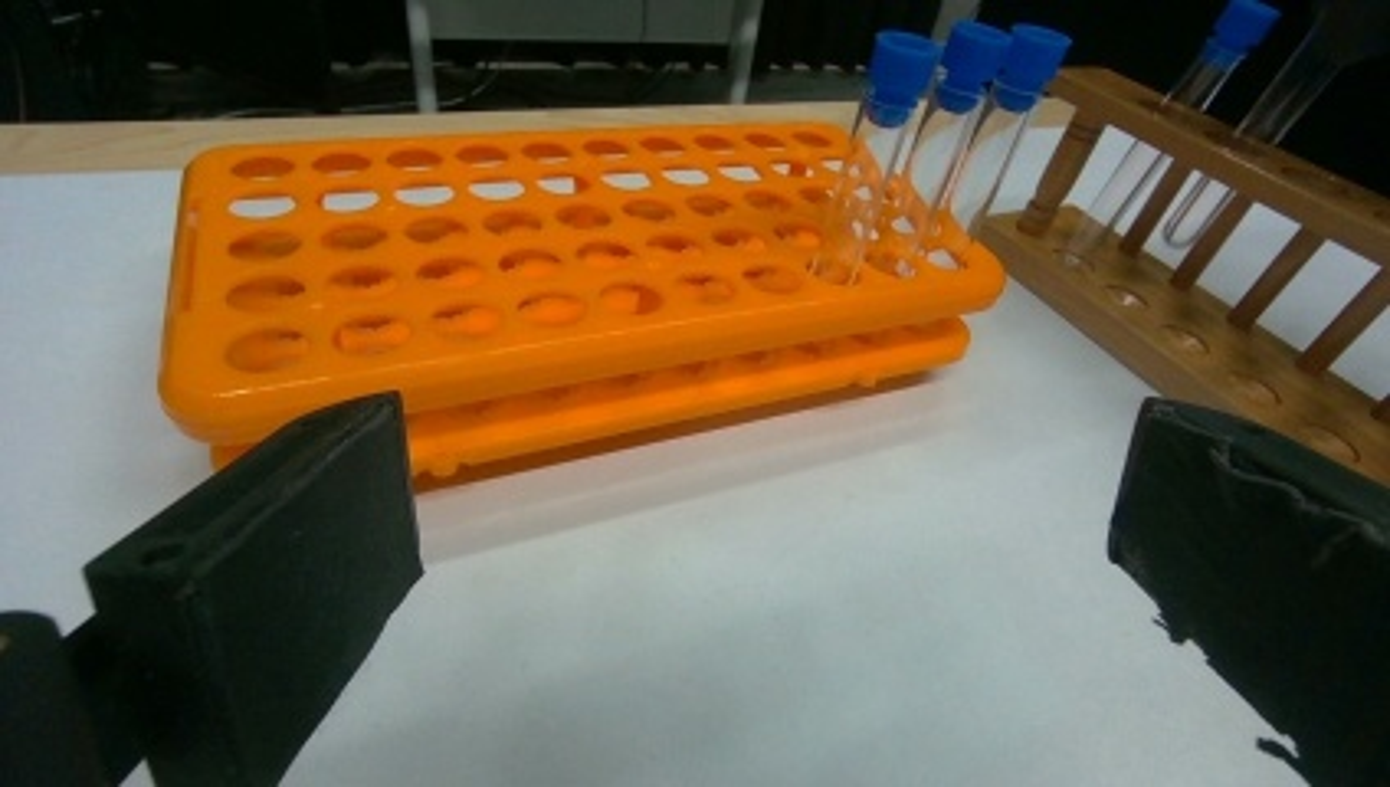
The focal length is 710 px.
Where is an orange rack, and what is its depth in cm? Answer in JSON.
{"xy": [549, 280], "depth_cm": 19.9}
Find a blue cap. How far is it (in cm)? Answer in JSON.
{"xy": [978, 44], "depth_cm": 18.2}
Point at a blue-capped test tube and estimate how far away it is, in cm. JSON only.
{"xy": [1040, 44], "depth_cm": 19.2}
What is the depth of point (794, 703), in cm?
17.0
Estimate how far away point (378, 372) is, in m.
0.166
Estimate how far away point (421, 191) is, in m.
0.248
